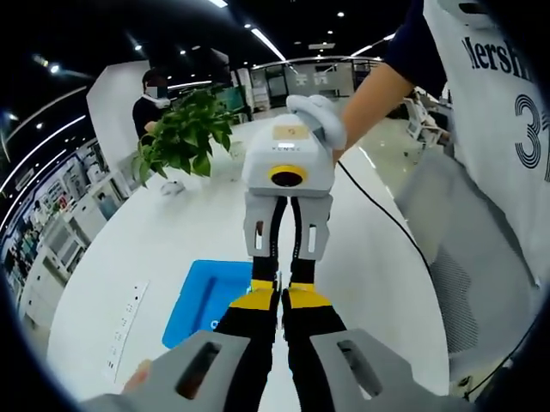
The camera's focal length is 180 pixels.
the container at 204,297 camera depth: 10.8 inches
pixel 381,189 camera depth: 16.8 inches
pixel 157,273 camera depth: 13.1 inches
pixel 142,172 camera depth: 17.0 inches
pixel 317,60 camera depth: 174.3 inches
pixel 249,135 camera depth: 43.4 inches
